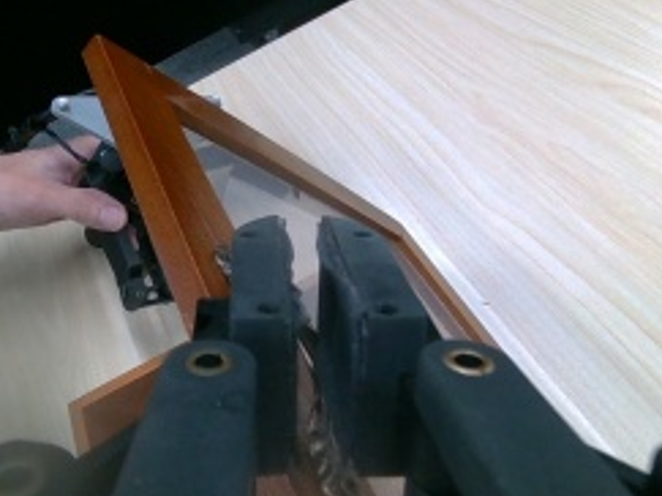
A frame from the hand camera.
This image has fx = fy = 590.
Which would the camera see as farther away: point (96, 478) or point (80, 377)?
point (80, 377)
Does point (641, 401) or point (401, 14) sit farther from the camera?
point (401, 14)
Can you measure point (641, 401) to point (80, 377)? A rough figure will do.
32 centimetres
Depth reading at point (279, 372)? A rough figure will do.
8 centimetres
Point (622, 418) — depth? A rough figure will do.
31 centimetres
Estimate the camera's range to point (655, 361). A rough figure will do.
32 centimetres
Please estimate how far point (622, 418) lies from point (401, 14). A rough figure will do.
37 centimetres
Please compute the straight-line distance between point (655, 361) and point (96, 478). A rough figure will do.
32 centimetres
